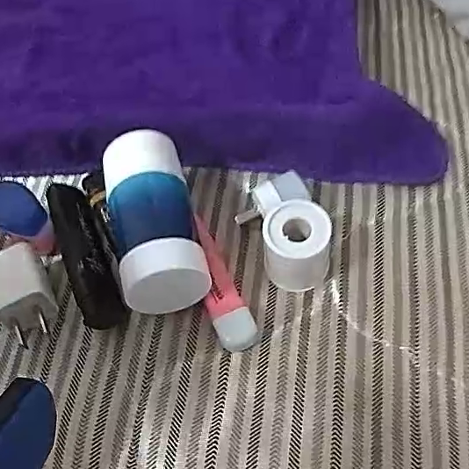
[INFO] depth to the white plug at <19, 291>: 210 millimeters
[INFO] the purple towel at <220, 37> vs the white tape roll at <298, 231> farther: the purple towel
[INFO] width of the white tape roll at <298, 231>: 27 millimeters
[INFO] the white plug at <19, 291> ↔ the purple towel at <220, 37> distance: 202 millimeters
[INFO] object length the white tape roll at <298, 231>: 40 millimeters
